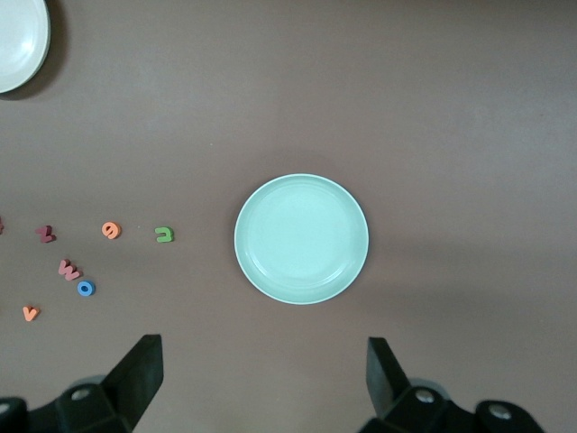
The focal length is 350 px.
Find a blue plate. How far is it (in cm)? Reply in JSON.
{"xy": [301, 230], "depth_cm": 53.1}
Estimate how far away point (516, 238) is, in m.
0.524
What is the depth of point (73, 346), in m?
0.595
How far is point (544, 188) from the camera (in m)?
0.508
